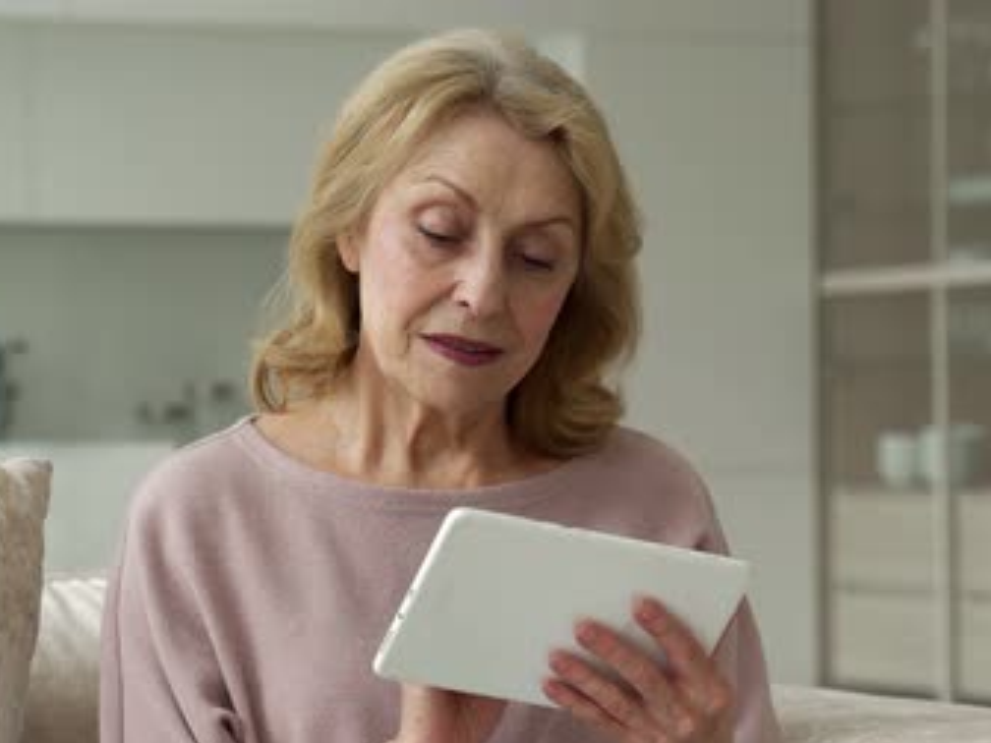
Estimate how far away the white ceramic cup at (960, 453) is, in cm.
638.3
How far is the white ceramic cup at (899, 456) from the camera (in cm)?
653.1
